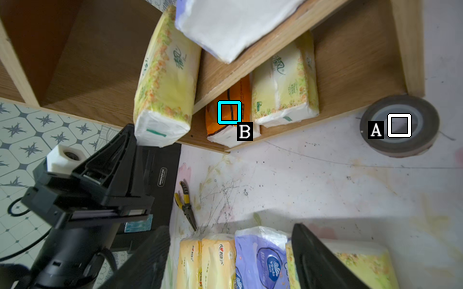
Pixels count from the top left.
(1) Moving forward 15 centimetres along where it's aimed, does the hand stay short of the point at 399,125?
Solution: no
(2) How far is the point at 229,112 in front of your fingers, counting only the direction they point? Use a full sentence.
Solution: The along-axis distance from the fingertips to the point at 229,112 works out to 21.3 centimetres.
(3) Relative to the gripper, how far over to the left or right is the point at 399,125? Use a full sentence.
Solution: Measured left/right from the fingertips, the point at 399,125 sits 18.8 centimetres to the right.
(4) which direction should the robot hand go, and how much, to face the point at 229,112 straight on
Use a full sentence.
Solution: In the plane perpendicular to the gripper's axis, the tool must move to align with the point at 229,112 by 0.2 centimetres to the left and 0.3 centimetres up.
